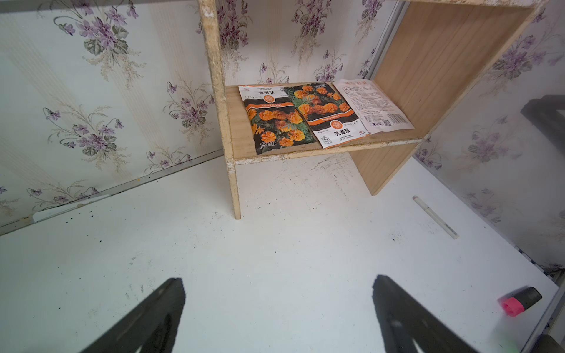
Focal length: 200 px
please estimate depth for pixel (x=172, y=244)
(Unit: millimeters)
roughly 441 millimeters
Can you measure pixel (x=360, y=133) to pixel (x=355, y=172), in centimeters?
roughly 25.2 centimeters
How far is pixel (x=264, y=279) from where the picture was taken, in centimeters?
roughly 42.1 centimeters
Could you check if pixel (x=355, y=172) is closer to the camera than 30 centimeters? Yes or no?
no
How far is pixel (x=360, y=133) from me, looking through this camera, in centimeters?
roughly 38.3 centimeters
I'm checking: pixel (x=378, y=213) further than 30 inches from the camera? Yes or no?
no
